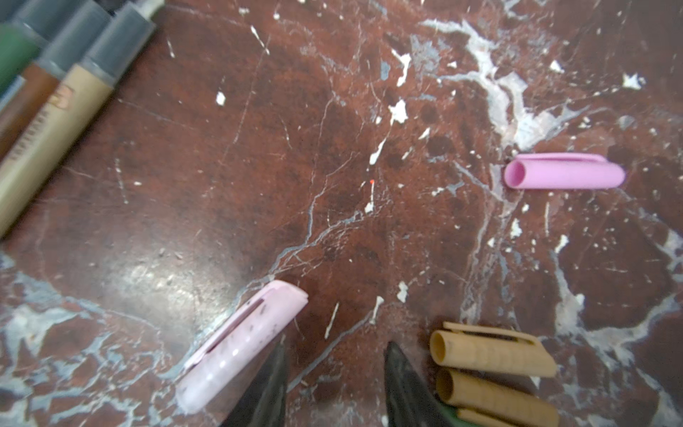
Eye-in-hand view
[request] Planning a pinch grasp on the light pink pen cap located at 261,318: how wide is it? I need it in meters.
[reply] 0.018 m
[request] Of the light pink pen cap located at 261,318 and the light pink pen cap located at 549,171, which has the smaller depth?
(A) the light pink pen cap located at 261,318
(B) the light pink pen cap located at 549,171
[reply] A
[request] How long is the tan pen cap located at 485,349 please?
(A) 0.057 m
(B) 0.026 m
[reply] A
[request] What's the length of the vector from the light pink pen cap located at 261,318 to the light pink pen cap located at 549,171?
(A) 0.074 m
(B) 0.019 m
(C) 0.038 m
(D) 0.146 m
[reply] D
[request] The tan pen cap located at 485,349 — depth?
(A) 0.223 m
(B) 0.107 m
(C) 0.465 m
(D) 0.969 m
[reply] B
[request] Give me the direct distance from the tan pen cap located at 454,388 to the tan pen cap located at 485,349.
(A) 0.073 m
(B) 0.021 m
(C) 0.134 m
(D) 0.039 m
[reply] B
